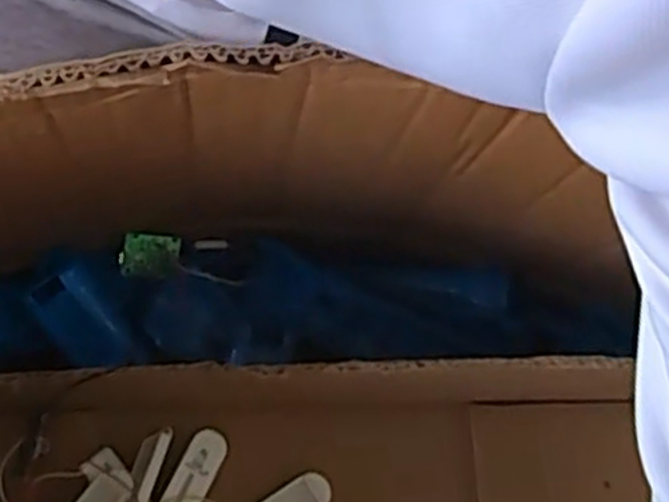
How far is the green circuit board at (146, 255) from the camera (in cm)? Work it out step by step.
Edges: (118, 255), (180, 255)
Physical span ≈ 3.8 cm
Apparent span = 180 - 118 = 62 px
Focal length ≈ 910 px
Depth = focal length × physical span / apparent span = 910 × 3.8 / 62 = 55.8 cm
